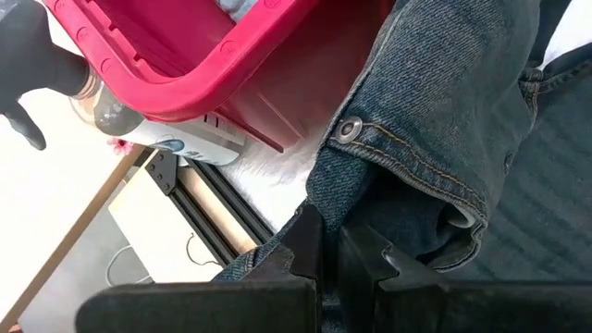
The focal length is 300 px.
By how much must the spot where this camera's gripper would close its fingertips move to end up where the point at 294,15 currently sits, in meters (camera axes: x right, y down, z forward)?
(-0.012, -0.093, 0.033)

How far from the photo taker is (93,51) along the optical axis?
173 mm

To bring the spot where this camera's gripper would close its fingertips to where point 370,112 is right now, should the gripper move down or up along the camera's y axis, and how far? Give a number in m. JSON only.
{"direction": "up", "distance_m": 0.038}

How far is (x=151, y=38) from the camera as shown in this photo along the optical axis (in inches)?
10.54

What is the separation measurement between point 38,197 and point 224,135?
41.8 cm

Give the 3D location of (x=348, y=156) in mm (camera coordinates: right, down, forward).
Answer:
(16, -4, 95)

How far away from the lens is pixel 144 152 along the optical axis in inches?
18.51

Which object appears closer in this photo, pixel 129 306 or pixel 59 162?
pixel 129 306

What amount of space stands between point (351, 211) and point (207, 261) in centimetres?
35.4

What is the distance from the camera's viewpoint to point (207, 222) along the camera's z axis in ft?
1.325

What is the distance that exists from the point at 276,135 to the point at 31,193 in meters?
0.515

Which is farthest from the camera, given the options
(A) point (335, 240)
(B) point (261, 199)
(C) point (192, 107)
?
(B) point (261, 199)

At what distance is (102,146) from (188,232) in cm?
22.4

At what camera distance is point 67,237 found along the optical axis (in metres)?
0.490

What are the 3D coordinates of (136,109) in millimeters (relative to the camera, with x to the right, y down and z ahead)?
(-86, -32, 157)

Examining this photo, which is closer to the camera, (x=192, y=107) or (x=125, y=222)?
(x=192, y=107)

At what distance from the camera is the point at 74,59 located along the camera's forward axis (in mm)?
221

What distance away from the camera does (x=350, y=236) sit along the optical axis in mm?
79

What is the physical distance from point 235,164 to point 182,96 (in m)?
0.267

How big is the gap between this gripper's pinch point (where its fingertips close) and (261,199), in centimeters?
29.0

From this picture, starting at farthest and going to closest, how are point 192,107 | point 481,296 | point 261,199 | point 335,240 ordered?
1. point 261,199
2. point 192,107
3. point 335,240
4. point 481,296

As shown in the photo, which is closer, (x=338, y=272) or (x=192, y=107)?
(x=338, y=272)

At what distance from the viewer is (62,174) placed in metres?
0.512

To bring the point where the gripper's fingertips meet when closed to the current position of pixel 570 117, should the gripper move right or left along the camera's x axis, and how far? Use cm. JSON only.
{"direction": "right", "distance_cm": 25.1}

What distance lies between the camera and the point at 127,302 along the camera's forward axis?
35mm

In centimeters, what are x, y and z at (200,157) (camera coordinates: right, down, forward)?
(-11.8, -1.4, 35.9)
